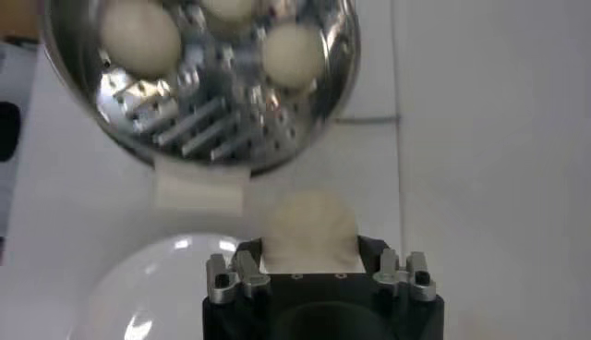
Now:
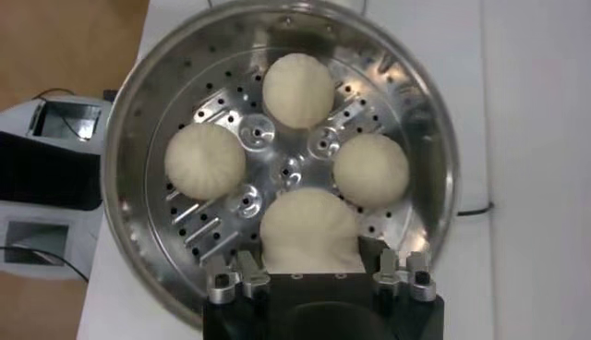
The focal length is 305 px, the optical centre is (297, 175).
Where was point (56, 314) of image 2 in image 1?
out of view
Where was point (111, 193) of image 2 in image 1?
[49, 36]
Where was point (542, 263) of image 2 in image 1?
[434, 164]
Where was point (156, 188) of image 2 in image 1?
[93, 58]
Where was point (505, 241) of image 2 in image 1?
[407, 147]
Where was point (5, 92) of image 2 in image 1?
out of view
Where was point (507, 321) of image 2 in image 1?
[408, 209]
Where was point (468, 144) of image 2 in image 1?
[379, 69]
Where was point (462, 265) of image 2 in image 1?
[374, 167]
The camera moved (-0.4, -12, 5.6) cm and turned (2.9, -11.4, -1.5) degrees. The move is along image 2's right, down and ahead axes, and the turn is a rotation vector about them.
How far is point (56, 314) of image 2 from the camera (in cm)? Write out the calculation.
Match in image 1: out of view, so can't triangulate
Estimated depth ≈ 104.0 cm
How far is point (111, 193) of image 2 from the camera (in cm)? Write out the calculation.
Match in image 1: (49, 36)
Lens distortion: small
Corrected for the turn = (49, 36) rotated by (-2.9, 11.4, 1.5) degrees = (143, 65)
Parallax in y = 65 - 193 = -128 px
Pixels from centre = 65 - 175 = -110 px
Depth = (focal length * move down - pixels from centre * move ahead) / parallax = (305 * (-12) - (-110) * 5.6) / (-128) = (-3660 - (-616)) / (-128) = -3044 / (-128) = 23.8 cm
